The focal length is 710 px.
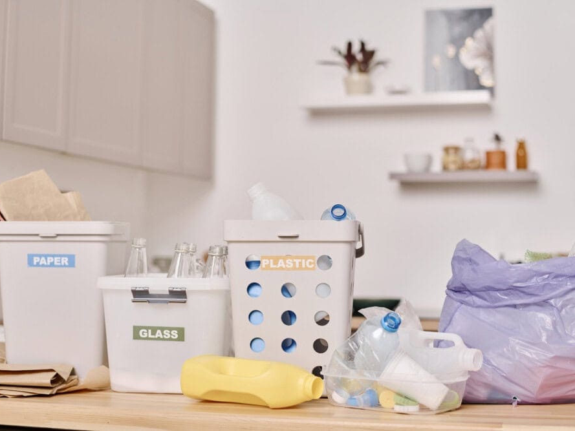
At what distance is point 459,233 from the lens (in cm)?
376

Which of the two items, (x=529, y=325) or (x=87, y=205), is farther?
(x=87, y=205)

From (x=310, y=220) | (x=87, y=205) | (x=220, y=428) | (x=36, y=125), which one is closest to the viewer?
(x=220, y=428)

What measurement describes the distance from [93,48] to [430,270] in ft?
6.60

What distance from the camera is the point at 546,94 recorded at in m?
3.70

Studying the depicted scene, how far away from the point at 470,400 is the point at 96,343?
71 centimetres

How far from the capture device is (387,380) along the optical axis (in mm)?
1125

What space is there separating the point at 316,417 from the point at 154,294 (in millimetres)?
407

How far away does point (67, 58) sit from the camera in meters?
2.93

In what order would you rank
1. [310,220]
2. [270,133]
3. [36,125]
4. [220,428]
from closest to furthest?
[220,428] → [310,220] → [36,125] → [270,133]

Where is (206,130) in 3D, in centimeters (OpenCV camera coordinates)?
(-46, -48, 405)

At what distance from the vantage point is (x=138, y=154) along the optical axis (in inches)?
136

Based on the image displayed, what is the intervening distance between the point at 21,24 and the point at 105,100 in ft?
1.99

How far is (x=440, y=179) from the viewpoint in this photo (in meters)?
3.60

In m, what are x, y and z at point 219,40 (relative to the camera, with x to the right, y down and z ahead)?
(-0.40, -1.02, 4.18)

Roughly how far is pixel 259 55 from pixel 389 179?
1047 mm

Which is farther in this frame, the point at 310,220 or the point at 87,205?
the point at 87,205

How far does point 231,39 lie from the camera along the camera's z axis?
164 inches

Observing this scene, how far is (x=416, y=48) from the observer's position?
3857mm

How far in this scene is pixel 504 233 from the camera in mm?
3705

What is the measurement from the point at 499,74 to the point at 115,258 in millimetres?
2856

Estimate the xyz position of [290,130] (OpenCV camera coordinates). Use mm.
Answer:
(18, -480, 4020)
